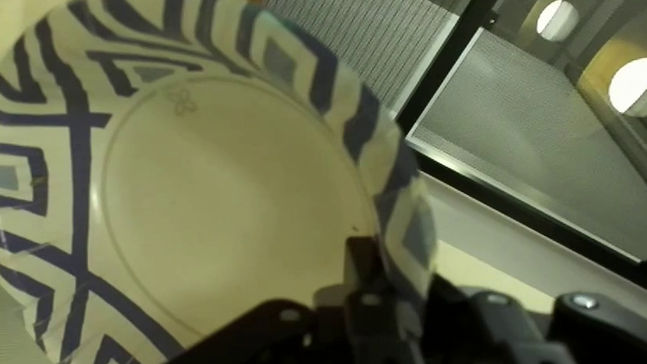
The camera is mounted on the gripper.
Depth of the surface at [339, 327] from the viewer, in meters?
about 0.124 meters
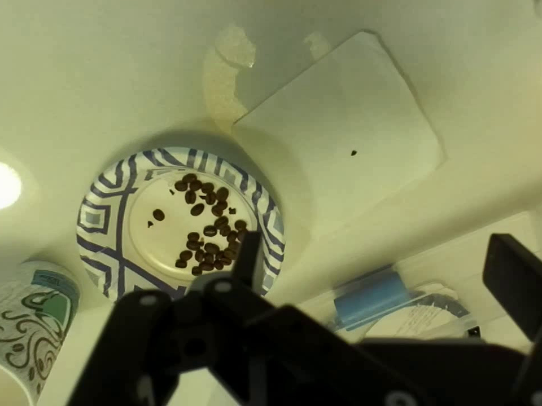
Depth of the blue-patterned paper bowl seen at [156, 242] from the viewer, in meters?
about 0.346 meters
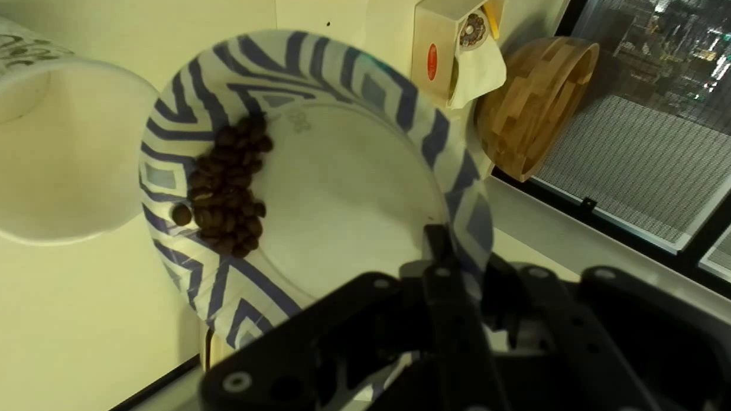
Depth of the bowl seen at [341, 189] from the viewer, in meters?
about 0.188 meters
